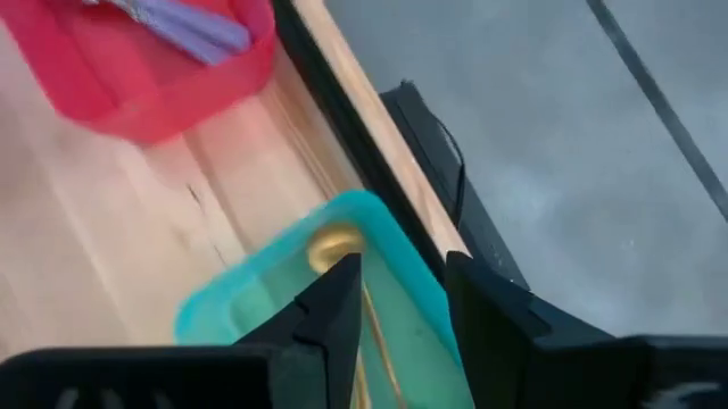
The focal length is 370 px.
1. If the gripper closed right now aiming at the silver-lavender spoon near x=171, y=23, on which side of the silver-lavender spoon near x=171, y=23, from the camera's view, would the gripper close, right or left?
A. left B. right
B.
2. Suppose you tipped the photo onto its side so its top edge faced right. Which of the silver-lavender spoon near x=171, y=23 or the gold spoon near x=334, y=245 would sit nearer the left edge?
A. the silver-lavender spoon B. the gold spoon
B.
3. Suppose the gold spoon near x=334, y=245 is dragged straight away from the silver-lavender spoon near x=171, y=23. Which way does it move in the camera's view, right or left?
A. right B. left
A.
